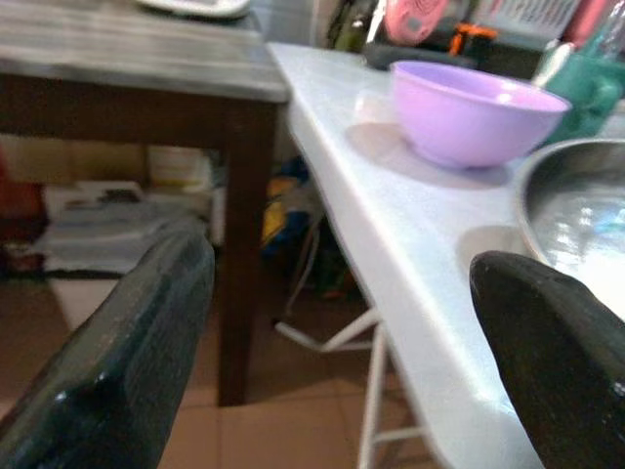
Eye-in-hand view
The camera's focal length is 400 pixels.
1. how far is the point at <467, 49> from the point at <570, 234> in real life
A. 113.7 cm
B. 359.5 cm
C. 202.2 cm
D. 64.0 cm
D
2. how far is the point at <555, 414> from the point at <362, 266> in real life
A. 18.3 cm
B. 10.0 cm
A
3. how far is the point at <146, 191> from the point at <395, 233> in real life
A. 89.8 cm
B. 135.7 cm
C. 205.0 cm
A
4. distance from camera to the point at <467, 49>?
A. 73.9 cm
B. 42.8 cm
A
5. What is the distance between the camera and the point at <586, 176>?
A. 24.1 cm
B. 51.8 cm
A
6. I need to know which is nearer the camera, the point at <395, 233> or the point at <146, 191>.
A. the point at <146, 191>
B. the point at <395, 233>
B
